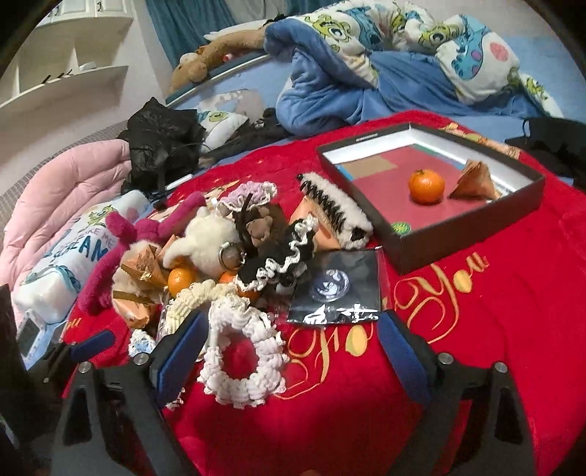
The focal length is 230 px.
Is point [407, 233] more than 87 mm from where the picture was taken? yes
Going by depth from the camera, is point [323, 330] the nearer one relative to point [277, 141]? yes
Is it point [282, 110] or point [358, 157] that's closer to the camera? point [358, 157]
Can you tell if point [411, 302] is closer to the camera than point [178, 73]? yes
